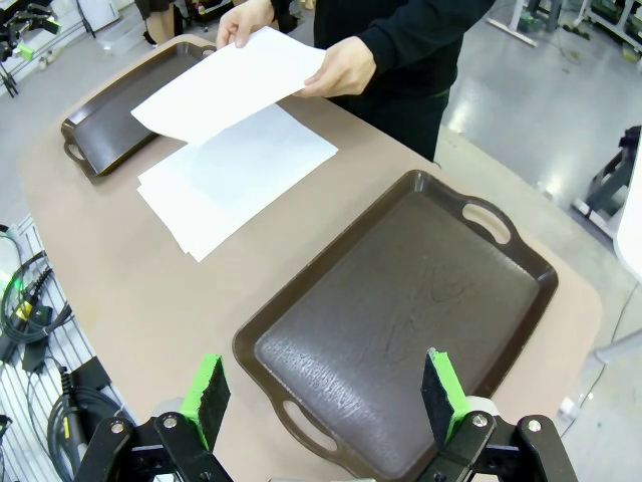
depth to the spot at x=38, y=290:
21.5 inches
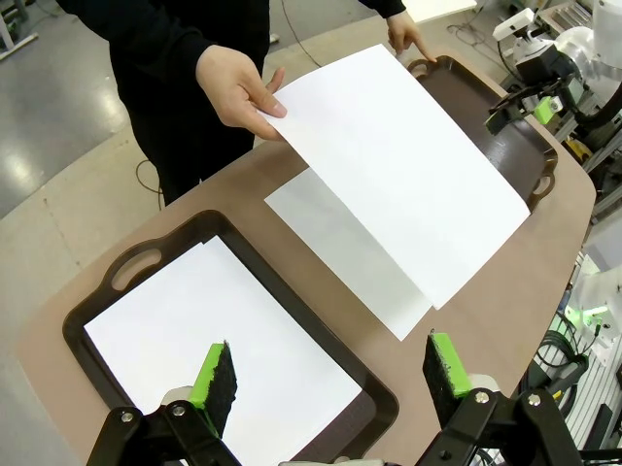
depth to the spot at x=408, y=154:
15.3 inches
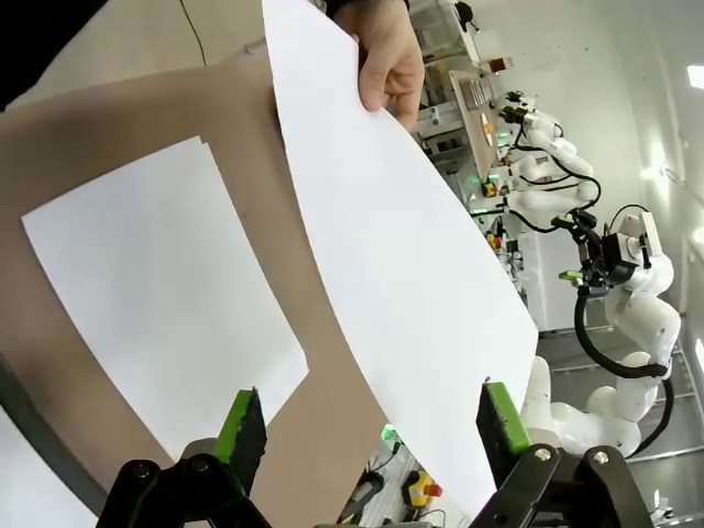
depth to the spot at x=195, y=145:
14.6 inches
